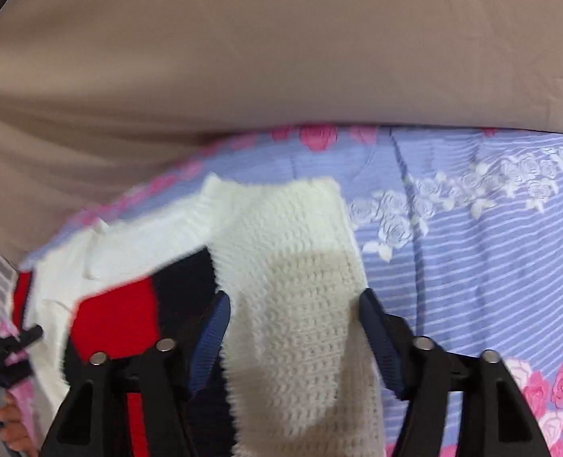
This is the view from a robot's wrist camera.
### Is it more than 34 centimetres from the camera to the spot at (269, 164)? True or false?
False

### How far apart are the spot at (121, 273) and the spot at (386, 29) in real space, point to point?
Roughly 26.1 centimetres

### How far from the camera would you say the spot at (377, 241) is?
Roughly 13.2 centimetres

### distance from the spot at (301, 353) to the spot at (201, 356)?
Roughly 4.9 centimetres

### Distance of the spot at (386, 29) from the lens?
Roughly 10.7 centimetres

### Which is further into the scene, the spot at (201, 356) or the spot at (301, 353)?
The spot at (301, 353)

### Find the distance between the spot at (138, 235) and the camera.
Roughly 18.2 centimetres

